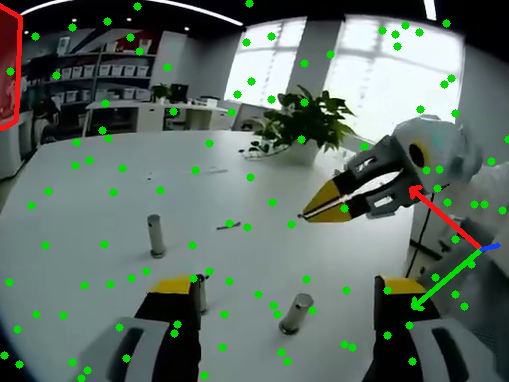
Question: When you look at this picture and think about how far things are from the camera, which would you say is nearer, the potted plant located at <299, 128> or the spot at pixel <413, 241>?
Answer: potted plant located at <299, 128>

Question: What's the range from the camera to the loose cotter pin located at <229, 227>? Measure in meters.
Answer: 0.389

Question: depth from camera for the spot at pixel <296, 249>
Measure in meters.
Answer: 0.362

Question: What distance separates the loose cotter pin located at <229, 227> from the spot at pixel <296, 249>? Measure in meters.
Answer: 0.133

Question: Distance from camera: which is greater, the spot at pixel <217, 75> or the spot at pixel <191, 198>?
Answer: spot at pixel <217, 75>

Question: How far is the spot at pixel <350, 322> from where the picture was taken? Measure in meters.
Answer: 0.219

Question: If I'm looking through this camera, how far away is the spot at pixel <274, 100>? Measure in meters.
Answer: 3.178

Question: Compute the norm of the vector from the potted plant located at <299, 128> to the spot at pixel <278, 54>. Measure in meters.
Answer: 3.030

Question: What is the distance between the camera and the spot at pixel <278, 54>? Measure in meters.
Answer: 2.994

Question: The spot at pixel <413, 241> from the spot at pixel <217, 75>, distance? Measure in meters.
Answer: 4.981

